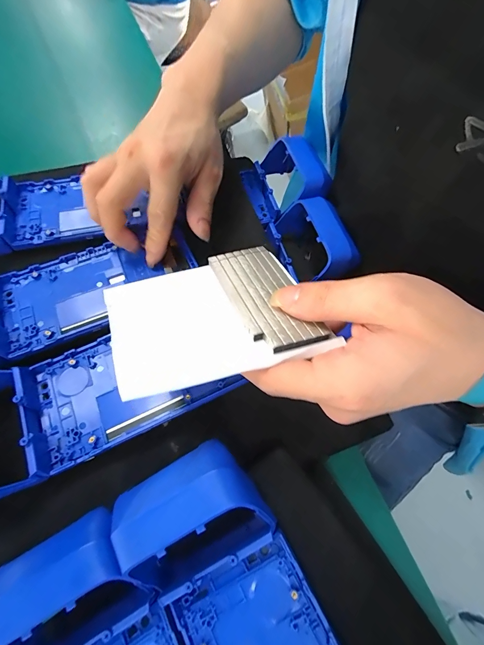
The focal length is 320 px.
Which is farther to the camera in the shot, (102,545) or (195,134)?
(195,134)

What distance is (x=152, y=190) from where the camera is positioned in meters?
0.246

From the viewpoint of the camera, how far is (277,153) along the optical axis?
354mm

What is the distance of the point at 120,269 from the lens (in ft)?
0.924

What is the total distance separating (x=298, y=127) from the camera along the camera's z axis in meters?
1.093

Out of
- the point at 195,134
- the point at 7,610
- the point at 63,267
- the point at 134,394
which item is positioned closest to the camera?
the point at 134,394

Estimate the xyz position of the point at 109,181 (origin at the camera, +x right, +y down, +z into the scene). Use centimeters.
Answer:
(-10.2, -10.9, 24.5)

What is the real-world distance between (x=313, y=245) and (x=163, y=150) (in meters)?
0.229

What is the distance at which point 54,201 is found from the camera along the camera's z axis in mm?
313

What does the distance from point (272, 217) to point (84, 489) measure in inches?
11.55

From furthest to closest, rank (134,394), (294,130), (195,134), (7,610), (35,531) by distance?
(294,130) → (195,134) → (35,531) → (7,610) → (134,394)

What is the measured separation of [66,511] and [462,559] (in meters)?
1.189

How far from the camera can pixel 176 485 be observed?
0.177 meters

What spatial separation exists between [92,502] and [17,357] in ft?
0.387

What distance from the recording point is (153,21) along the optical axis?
0.934 metres

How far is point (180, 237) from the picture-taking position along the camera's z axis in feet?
0.939

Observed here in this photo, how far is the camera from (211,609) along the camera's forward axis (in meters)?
0.189

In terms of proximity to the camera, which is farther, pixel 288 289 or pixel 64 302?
pixel 64 302

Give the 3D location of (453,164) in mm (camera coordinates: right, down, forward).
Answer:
(111, -83, 167)

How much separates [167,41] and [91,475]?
1.281 m

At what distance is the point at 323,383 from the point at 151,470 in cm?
14.1

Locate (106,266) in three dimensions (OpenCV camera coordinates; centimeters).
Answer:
(-12.1, -5.0, 28.2)

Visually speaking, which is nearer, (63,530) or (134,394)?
(134,394)
